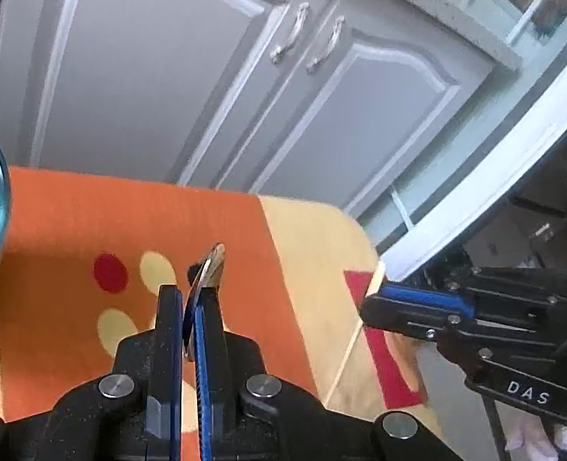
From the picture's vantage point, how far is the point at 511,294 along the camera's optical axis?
23.2cm

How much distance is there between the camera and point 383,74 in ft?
2.473

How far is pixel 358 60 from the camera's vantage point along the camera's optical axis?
70.6 cm

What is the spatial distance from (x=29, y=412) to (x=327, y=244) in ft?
1.148

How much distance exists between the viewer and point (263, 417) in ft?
0.250

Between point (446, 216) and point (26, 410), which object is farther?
point (446, 216)

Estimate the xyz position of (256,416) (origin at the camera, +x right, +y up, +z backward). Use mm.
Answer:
(-4, -34, -77)

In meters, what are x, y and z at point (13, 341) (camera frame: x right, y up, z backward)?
(-0.182, -0.082, -0.255)

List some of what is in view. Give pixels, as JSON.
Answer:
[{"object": "spoon", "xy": [206, 276]}, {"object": "chopstick", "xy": [356, 334]}]

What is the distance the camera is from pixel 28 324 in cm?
26.9

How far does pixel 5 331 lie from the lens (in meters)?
0.256

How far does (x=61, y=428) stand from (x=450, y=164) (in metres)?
1.062

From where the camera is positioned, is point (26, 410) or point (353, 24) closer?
point (26, 410)

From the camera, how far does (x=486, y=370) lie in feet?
0.590

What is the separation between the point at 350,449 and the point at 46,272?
0.976 feet

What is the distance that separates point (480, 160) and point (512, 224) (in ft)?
4.288

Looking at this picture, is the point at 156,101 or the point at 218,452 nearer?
the point at 218,452

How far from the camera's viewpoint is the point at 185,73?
0.625m
